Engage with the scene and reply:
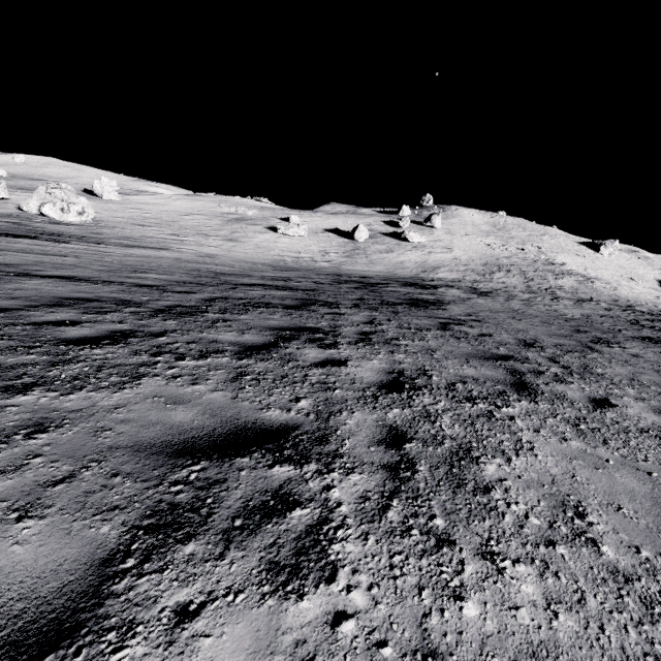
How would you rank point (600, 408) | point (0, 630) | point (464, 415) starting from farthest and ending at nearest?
point (600, 408)
point (464, 415)
point (0, 630)

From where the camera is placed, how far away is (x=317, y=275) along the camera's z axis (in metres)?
21.0

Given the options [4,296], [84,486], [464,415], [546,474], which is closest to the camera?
[84,486]

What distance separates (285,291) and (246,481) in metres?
9.90

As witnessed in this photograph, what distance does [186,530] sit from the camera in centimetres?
186

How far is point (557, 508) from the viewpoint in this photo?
99.0 inches

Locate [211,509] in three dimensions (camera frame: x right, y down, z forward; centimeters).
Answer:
(-73, 110, 202)

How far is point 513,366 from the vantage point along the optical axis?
6.25 metres

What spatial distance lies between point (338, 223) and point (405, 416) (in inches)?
1981

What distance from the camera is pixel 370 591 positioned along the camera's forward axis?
170 cm

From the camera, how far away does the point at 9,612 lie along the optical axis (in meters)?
1.37

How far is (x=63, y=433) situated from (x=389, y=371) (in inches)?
151

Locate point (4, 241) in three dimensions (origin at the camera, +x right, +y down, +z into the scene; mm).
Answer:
(-14427, -3955, 14633)

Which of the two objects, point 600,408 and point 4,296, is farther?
point 4,296

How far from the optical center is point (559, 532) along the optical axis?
2.29m

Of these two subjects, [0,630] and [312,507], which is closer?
[0,630]

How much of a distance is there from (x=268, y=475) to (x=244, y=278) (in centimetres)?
1265

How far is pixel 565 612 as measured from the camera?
68.7 inches

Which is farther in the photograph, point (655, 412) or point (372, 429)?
point (655, 412)

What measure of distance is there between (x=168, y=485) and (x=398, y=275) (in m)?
29.2

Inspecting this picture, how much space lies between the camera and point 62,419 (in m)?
2.66

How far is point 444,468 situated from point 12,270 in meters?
11.2

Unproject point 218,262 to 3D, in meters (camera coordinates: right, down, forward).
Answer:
(-6.85, -4.14, 20.20)
